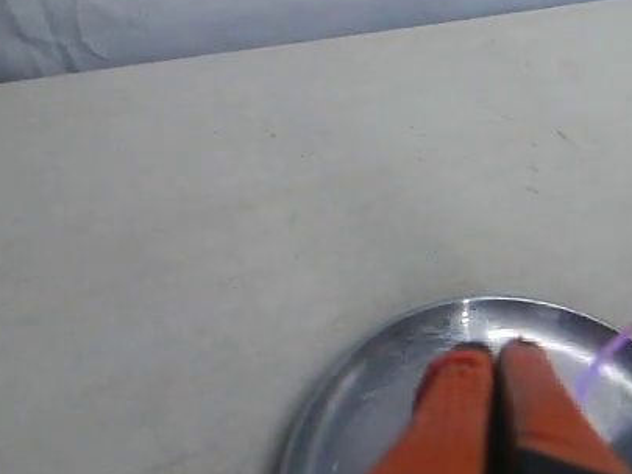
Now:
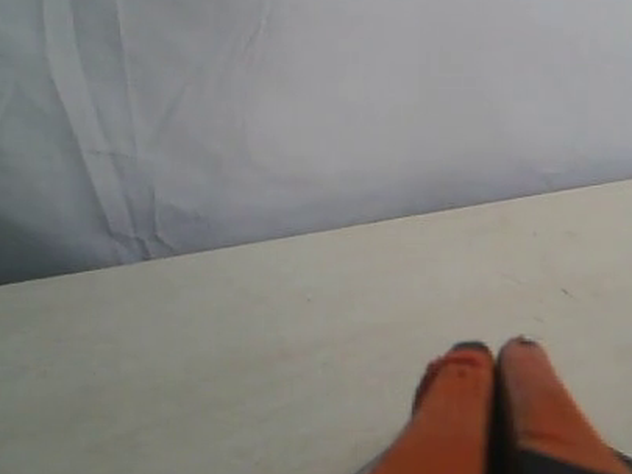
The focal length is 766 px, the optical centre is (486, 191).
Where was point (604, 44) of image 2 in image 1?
out of view
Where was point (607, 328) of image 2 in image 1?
[608, 182]
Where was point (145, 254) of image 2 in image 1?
[70, 65]
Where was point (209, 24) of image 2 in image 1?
out of view
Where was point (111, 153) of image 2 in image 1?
out of view
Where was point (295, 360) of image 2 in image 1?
[261, 211]
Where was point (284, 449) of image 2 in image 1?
[255, 320]
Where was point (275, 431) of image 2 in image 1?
[243, 297]
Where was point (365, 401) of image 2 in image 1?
[344, 262]
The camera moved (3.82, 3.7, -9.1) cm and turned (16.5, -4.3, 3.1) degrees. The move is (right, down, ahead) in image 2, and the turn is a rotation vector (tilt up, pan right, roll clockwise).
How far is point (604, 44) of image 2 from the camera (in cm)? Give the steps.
In image 1: out of view, so can't triangulate
Depth by eye ≈ 82.3 cm
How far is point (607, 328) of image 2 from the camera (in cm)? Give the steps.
In image 1: (608, 182)
Lens distortion: small
Without the rotation = (608, 182) rotated by (-16.5, 4.3, -3.1) degrees = (680, 401)
Shift in x = 680 - 607 = 73 px
Pixels from centre = 680 - 486 = 194 px
Depth = (focal length · move right - pixels from centre · move ahead) / shift = (766 · 3.82 - 194 · (-9.1)) / 73 = (2926.12 - (-1765.4)) / 73 = 4691.52 / 73 = 64.3 cm
